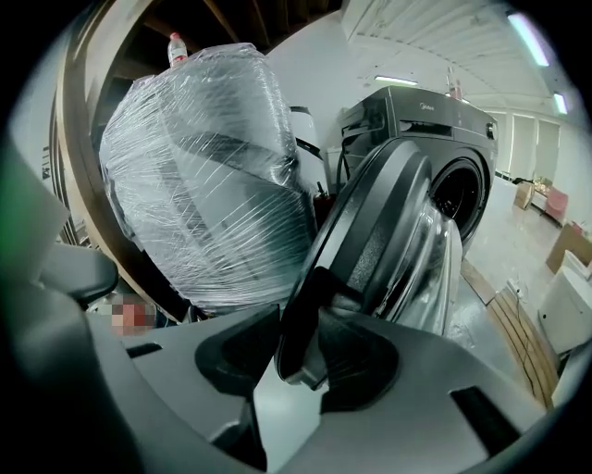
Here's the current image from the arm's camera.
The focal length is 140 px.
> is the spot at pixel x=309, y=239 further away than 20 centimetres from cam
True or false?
True
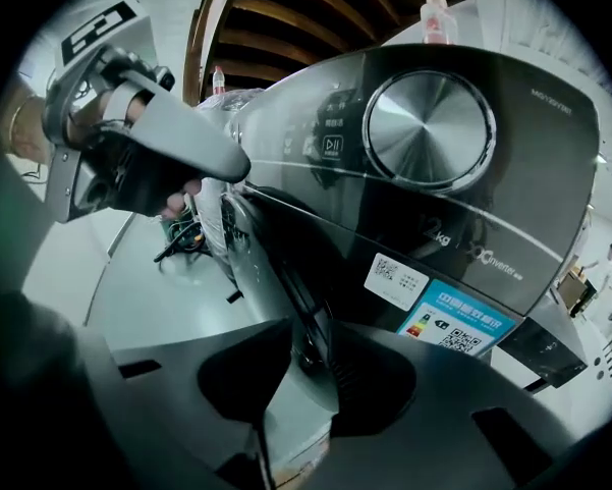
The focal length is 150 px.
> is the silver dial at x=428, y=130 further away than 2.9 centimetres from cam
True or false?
True
